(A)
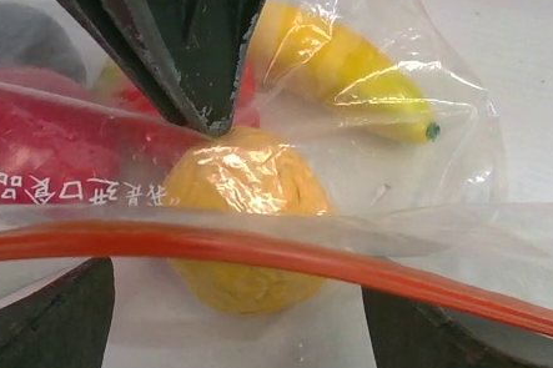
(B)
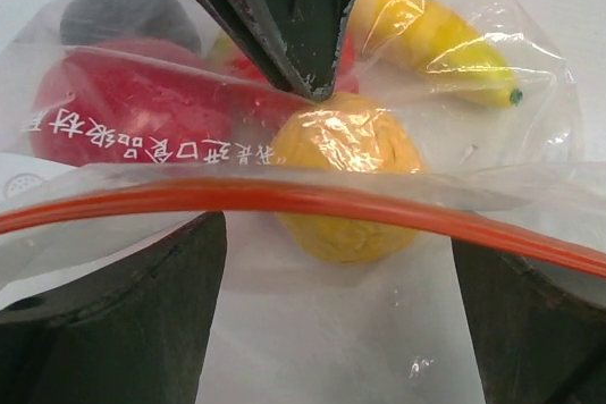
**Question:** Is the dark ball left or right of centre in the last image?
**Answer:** left

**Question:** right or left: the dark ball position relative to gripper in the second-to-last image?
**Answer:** left

